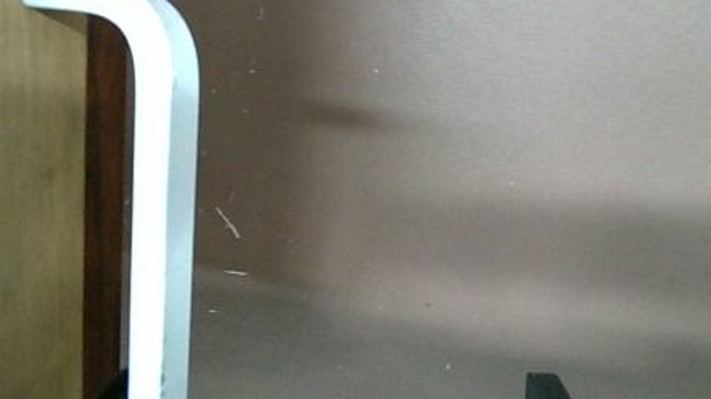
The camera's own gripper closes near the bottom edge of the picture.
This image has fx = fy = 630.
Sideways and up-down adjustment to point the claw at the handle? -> 3.0 centimetres to the left / 8.7 centimetres up.
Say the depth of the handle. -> 11.2 centimetres.
